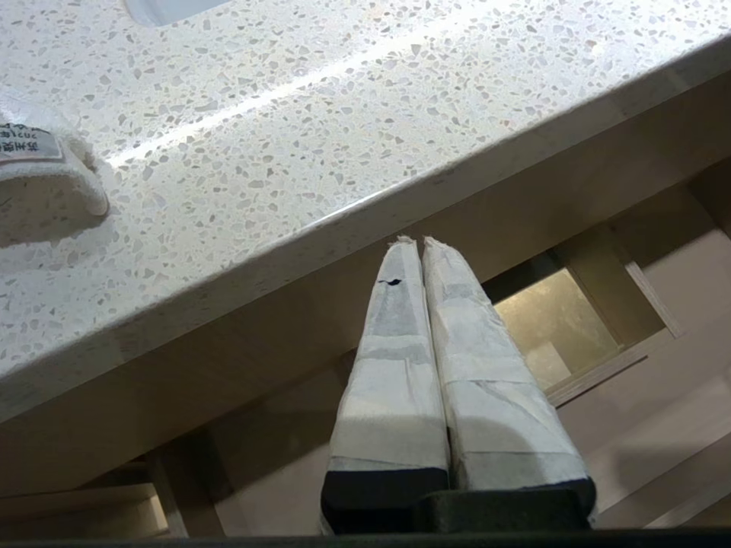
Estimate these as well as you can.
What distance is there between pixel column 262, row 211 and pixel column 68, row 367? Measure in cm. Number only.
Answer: 9.5
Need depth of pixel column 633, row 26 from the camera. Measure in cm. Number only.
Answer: 22.2
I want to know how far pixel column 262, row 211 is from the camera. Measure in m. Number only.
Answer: 0.190
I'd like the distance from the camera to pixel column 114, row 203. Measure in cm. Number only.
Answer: 19.3
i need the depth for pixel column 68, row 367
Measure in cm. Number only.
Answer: 18.7
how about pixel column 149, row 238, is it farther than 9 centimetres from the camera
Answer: yes
